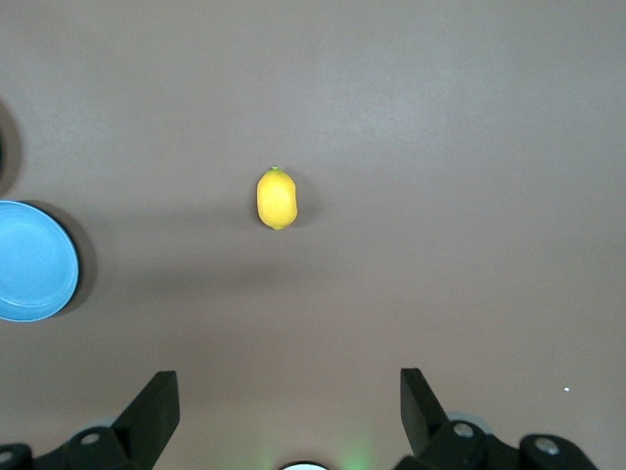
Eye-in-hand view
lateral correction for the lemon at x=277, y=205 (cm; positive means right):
-3.9
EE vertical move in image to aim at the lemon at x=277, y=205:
up
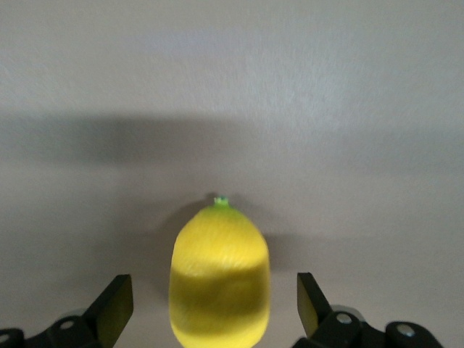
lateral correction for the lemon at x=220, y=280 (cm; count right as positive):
0.4
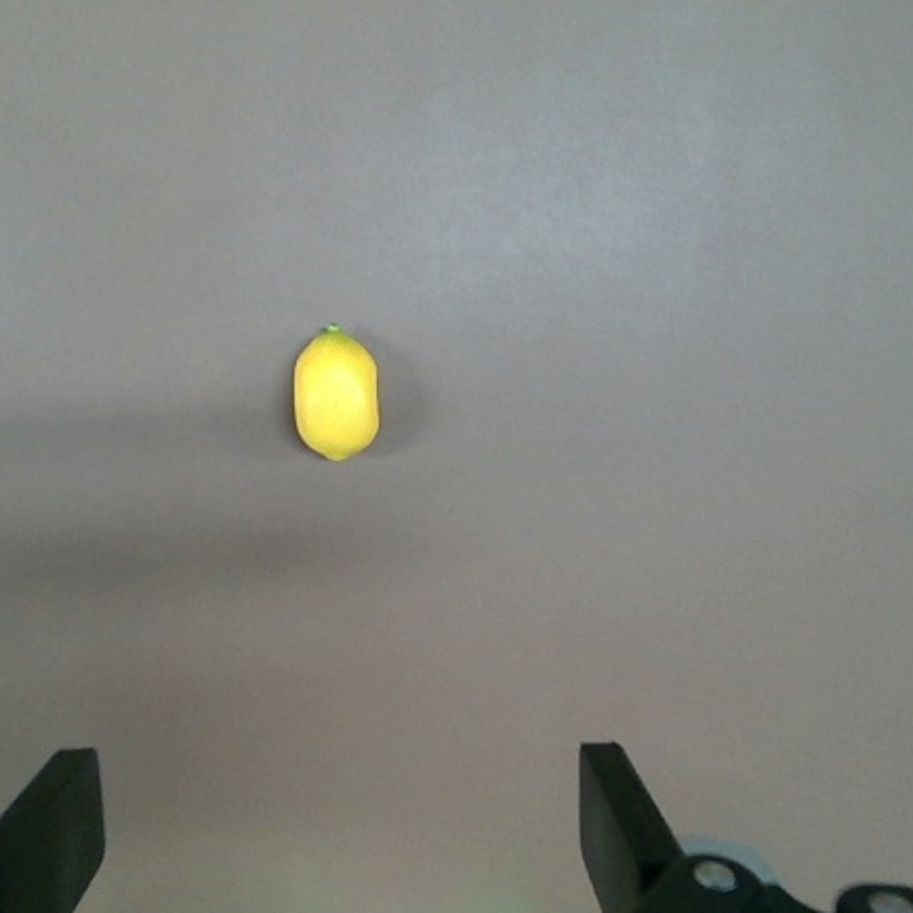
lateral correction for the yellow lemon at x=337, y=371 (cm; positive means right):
-2.4
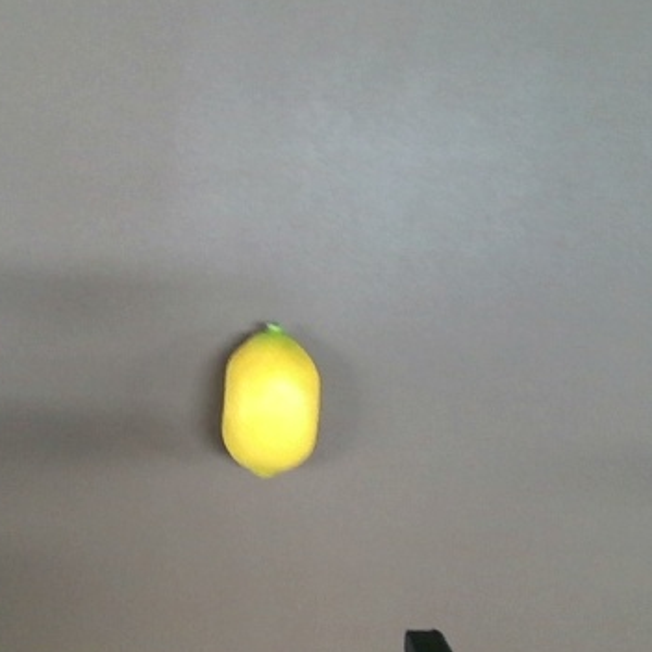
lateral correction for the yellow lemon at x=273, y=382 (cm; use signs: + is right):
3.0
